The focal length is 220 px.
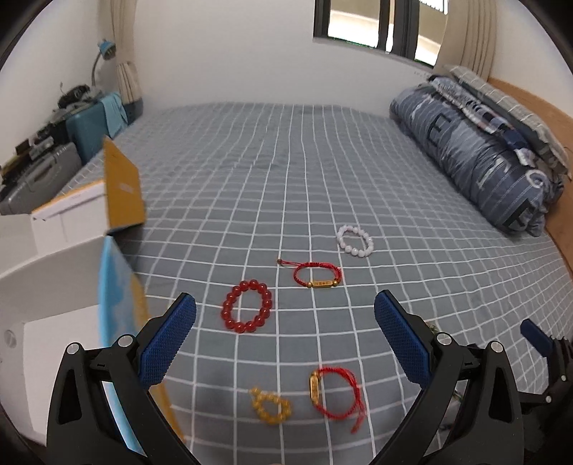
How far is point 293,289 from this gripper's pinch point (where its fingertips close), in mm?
179

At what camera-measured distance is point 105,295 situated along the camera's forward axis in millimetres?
146

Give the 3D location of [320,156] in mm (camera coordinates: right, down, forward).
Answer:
(113, -255, 680)

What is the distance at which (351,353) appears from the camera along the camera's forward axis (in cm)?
23.7

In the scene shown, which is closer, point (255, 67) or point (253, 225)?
point (253, 225)

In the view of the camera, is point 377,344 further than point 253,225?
No

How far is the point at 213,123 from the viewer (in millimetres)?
834

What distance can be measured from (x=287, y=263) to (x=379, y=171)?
50.3 centimetres

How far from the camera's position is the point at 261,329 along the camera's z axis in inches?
10.18

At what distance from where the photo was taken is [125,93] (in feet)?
2.43

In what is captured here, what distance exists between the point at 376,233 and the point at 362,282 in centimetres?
13.5

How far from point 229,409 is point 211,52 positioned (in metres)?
1.30

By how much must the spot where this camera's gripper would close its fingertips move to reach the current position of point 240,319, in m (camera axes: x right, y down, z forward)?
(-0.058, 0.074, 0.135)

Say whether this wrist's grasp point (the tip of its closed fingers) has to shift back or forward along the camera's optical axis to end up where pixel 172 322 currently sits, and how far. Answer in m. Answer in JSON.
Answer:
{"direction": "back", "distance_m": 0.049}

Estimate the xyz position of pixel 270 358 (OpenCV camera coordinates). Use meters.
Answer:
(-0.018, 0.146, 0.231)

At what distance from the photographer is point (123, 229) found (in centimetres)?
36.6

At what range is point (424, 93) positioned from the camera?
73.1 cm

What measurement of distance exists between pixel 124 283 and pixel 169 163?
526mm

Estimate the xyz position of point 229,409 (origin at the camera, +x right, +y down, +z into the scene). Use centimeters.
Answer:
(-6.2, 19.2, 18.1)

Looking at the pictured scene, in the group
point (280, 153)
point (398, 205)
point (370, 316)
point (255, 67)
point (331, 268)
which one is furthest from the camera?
point (255, 67)

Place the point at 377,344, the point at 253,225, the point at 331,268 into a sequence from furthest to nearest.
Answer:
the point at 253,225
the point at 331,268
the point at 377,344

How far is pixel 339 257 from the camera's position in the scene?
1.172ft

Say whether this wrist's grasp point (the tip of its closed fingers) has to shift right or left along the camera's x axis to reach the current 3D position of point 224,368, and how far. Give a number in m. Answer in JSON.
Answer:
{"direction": "left", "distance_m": 0.071}

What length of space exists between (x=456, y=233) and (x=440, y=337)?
0.51 m

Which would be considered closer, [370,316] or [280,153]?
[370,316]

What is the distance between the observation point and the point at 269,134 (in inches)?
31.08

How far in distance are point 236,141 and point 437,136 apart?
78.9cm
